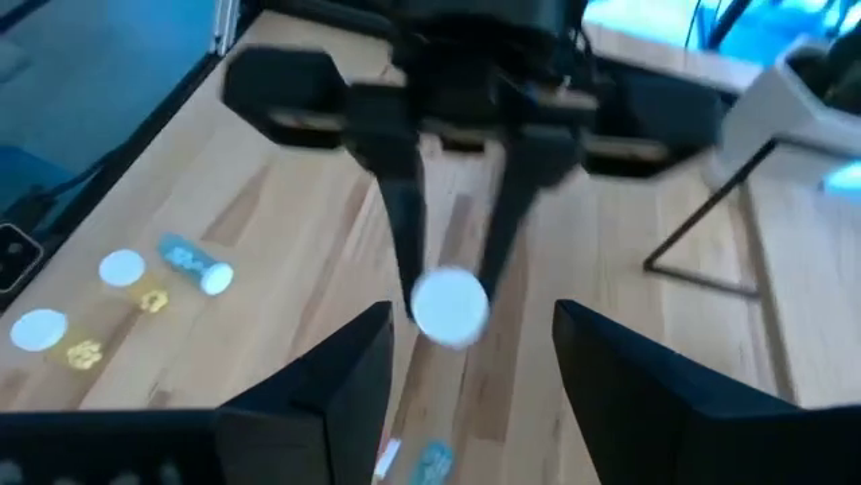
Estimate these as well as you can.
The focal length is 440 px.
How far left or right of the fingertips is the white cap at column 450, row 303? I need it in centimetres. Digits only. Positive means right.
-0.7
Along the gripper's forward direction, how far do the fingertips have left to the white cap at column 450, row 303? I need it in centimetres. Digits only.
3.0
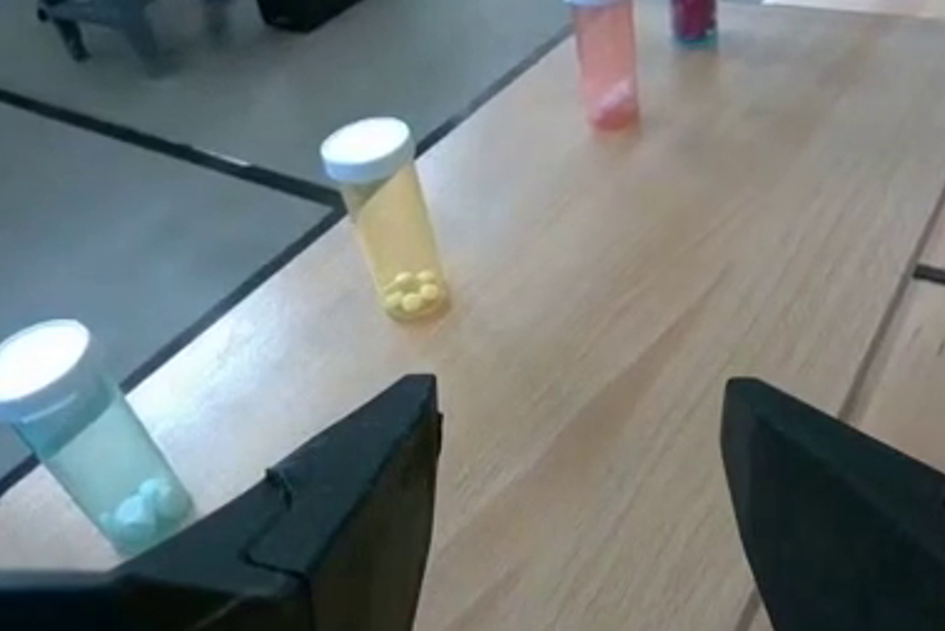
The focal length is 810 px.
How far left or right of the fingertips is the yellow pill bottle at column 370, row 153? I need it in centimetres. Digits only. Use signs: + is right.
-5.3
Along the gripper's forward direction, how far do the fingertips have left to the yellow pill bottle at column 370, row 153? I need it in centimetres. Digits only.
13.0
